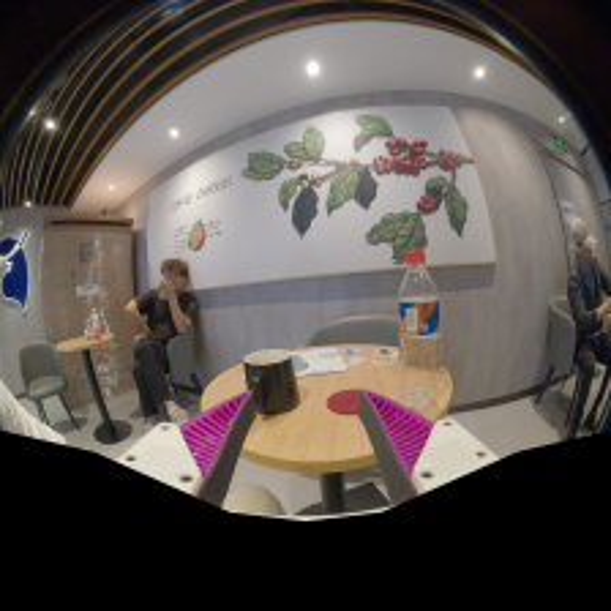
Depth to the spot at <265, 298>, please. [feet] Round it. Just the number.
6
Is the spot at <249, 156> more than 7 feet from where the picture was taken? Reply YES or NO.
NO
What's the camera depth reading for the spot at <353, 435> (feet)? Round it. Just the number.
1
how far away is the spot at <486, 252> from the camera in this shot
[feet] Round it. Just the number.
4
